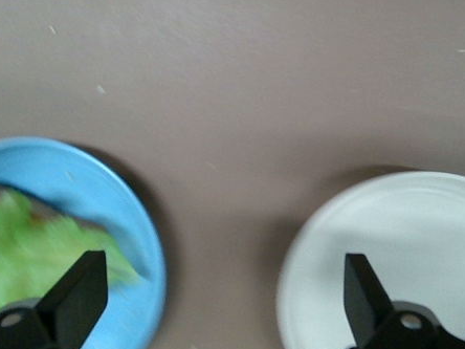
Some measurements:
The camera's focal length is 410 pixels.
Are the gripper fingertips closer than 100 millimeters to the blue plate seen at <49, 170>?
No

